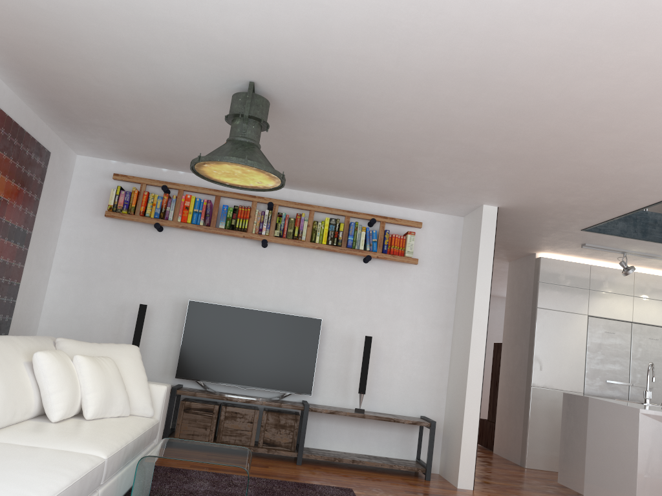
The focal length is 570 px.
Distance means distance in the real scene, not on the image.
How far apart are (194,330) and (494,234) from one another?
2874mm

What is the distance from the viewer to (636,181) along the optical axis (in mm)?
4194

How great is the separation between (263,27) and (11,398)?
86.8 inches

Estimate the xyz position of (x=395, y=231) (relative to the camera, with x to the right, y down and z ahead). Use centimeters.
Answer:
(64, -16, 573)

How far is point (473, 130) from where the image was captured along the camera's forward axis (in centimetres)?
371

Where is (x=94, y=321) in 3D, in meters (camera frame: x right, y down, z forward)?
(-2.18, 0.68, 5.28)

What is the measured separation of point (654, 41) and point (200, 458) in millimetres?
2931

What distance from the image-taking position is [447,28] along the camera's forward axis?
2626mm

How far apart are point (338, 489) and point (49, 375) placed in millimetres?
2168

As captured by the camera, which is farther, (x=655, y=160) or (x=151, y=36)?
(x=655, y=160)

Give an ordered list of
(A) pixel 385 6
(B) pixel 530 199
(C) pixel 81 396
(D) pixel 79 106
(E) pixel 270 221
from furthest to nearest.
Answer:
(E) pixel 270 221, (B) pixel 530 199, (D) pixel 79 106, (C) pixel 81 396, (A) pixel 385 6

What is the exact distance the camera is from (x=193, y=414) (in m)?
4.92

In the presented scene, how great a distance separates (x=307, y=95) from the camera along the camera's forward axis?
11.6 feet

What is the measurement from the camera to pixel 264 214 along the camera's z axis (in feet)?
18.0

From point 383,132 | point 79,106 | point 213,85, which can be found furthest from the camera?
point 79,106

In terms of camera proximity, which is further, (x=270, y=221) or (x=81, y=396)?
(x=270, y=221)

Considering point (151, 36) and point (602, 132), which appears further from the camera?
point (602, 132)

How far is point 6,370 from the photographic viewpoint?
2860 mm

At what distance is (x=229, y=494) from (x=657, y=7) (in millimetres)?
3454

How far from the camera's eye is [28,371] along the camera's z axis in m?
3.11

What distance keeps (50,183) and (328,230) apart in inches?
98.5

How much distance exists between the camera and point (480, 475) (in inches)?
222

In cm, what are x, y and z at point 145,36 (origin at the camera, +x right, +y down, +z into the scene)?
(-100, -114, 308)
